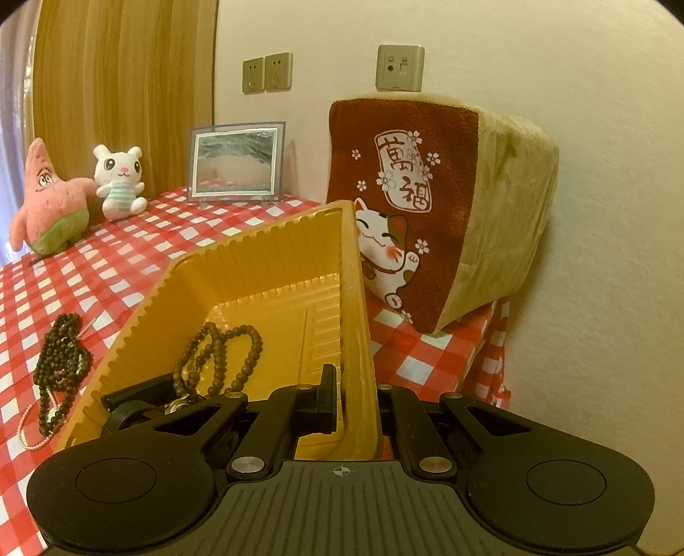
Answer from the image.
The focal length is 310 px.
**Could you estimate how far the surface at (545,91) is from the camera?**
0.320 meters

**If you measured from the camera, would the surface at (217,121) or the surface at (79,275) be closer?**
The surface at (79,275)

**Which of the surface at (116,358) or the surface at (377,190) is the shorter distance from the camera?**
The surface at (116,358)

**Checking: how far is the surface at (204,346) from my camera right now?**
0.283 meters

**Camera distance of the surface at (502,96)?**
0.363 meters

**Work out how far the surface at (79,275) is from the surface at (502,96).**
0.721 meters

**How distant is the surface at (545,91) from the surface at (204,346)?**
0.546 meters

